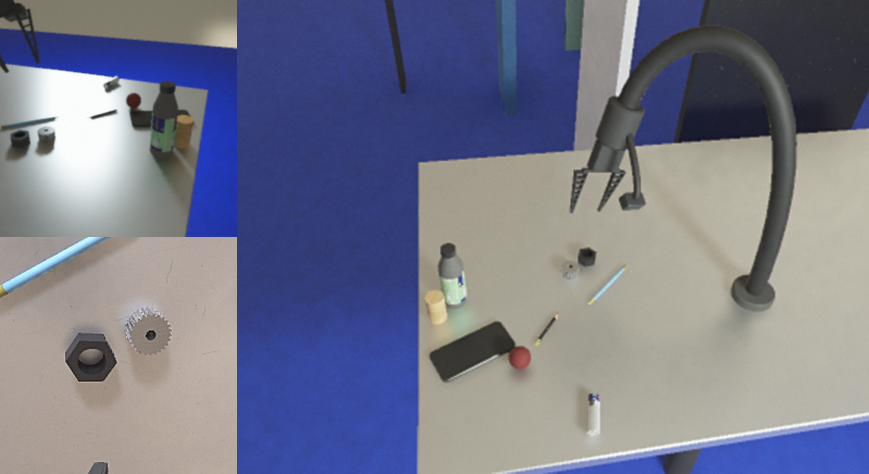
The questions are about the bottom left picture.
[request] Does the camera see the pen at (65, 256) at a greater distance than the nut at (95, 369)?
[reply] nope
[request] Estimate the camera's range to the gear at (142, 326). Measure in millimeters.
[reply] 238
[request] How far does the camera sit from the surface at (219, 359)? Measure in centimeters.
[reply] 29.0
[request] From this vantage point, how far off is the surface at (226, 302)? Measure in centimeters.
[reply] 26.5
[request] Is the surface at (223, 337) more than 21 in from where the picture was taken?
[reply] nope
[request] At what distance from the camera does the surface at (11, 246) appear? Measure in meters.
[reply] 0.222
